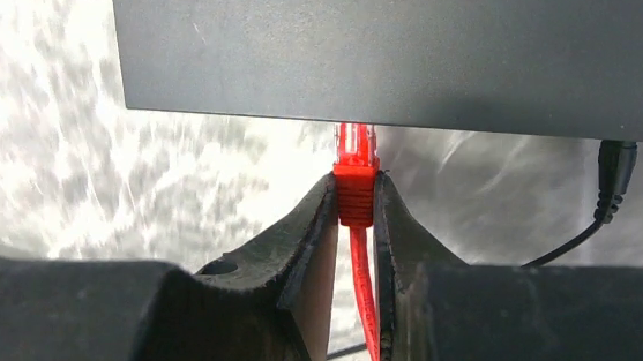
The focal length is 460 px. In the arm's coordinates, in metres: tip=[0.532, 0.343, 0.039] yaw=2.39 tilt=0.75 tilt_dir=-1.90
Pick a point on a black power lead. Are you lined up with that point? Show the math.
Black power lead: pixel (619, 155)
Spot straight below the gripper: (356, 186)
Error right in the image ~ 0.076 m
Error up in the image ~ 0.017 m
Image right, in the arm's axes = (cos(yaw), sin(yaw)) = (cos(2.39), sin(2.39)) = (-0.731, 0.683)
Image up, in the arm's axes = (-sin(yaw), cos(yaw)) = (-0.683, -0.731)
Move = error right * image right + error up * image up = 0.076 * (-0.731, 0.683) + 0.017 * (-0.683, -0.731) = (-0.067, 0.039) m
Target = tip + move = (0.532, 0.343) + (-0.067, 0.039) = (0.465, 0.382) m
Length of the move = sqrt((-0.067)**2 + 0.039**2) = 0.078 m
Lined up (within 0.02 m)? 0.078 >= 0.02, so no
